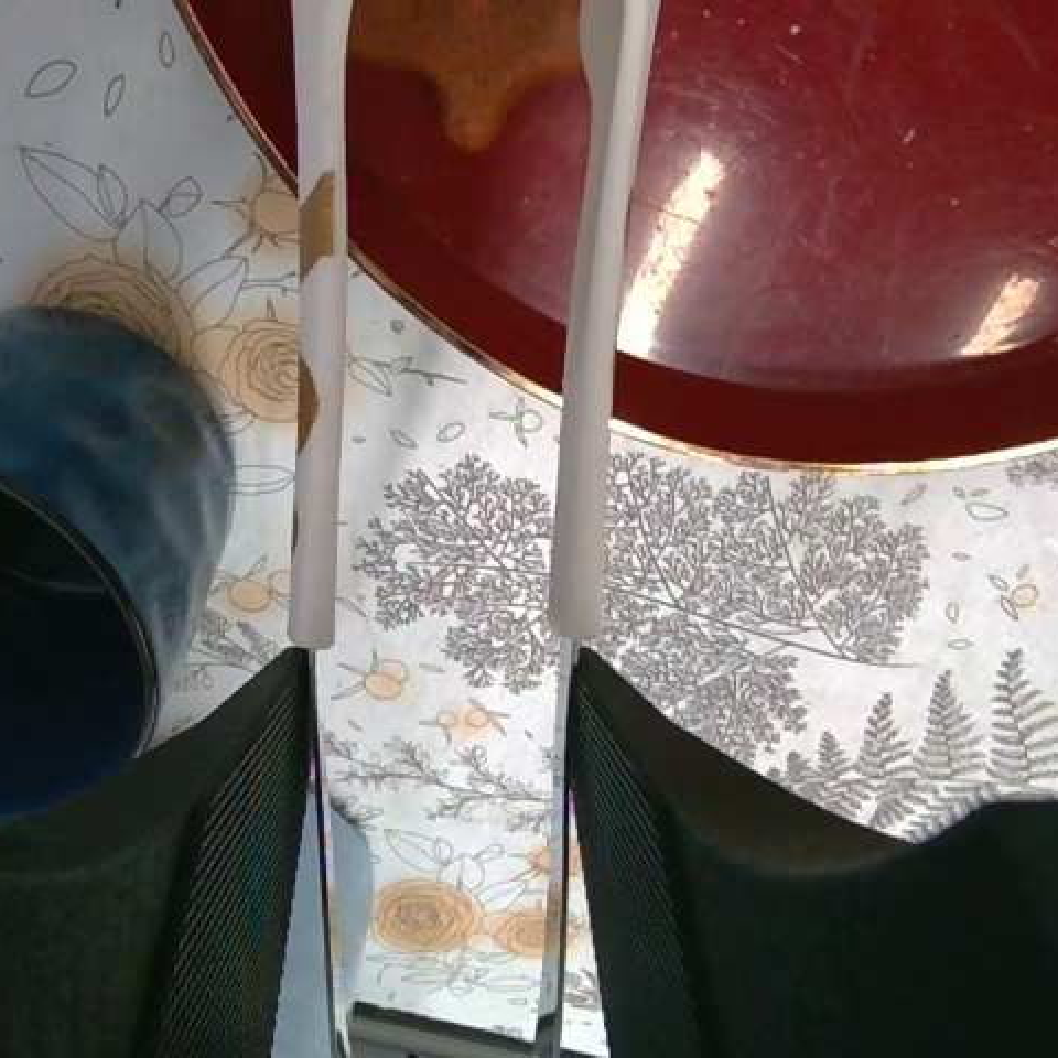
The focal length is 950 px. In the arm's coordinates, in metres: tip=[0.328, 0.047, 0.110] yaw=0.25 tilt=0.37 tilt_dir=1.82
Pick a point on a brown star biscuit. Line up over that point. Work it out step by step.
Brown star biscuit: at (490, 45)
Where the gripper would land: (450, 423)
Error right in the image ≈ 0.007 m
Error up in the image ≈ 0.085 m
Image right, in the arm's axes = (cos(yaw), sin(yaw)) = (cos(0.25), sin(0.25)) = (0.969, 0.247)
Image up, in the arm's axes = (-sin(yaw), cos(yaw)) = (-0.247, 0.969)
Move = error right × image right + error up × image up = 0.007 × (0.969, 0.247) + 0.085 × (-0.247, 0.969) = (-0.014, 0.084) m
Goal = tip + move = (0.328, 0.047) + (-0.014, 0.084) = (0.314, 0.131) m
Length of the move = √((-0.014)² + 0.084²) = 0.085 m
Lined up to begin with (within 0.02 m)? 0.085 ≥ 0.02, so no
